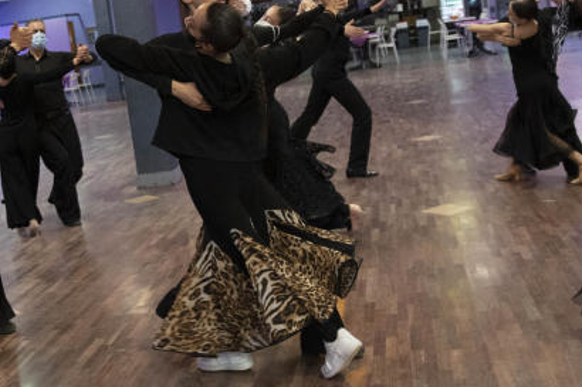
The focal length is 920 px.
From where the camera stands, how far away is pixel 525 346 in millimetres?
3733

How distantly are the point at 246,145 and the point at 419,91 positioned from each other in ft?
37.1

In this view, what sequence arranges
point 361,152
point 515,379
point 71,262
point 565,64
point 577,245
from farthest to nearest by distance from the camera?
point 565,64, point 361,152, point 71,262, point 577,245, point 515,379

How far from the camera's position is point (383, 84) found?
16527 mm

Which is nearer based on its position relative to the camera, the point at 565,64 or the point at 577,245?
the point at 577,245

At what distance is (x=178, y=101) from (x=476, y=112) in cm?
827

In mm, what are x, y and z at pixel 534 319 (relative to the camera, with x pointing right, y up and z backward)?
(1016, -532, -4027)

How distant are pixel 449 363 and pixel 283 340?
0.64 meters

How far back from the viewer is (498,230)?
561 centimetres

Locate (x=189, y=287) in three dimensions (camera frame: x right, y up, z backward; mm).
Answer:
(-413, -379, -3714)

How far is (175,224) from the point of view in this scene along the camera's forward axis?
22.6 ft

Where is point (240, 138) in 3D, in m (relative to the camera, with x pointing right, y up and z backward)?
(-0.20, 0.21, -3.55)

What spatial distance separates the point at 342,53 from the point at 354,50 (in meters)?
17.6

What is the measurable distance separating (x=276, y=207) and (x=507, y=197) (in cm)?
318

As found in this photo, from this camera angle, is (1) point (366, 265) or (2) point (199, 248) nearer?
(2) point (199, 248)

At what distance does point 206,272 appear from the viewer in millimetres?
3664

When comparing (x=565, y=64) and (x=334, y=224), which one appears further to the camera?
(x=565, y=64)

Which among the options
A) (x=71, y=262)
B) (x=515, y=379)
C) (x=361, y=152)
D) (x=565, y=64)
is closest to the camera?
(x=515, y=379)

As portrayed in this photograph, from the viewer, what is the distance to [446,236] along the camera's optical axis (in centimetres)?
560

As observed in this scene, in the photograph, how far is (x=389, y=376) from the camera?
3568 millimetres

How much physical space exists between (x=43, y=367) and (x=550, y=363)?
7.03 feet

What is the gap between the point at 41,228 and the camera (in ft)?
24.2

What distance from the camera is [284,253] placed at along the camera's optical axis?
143 inches
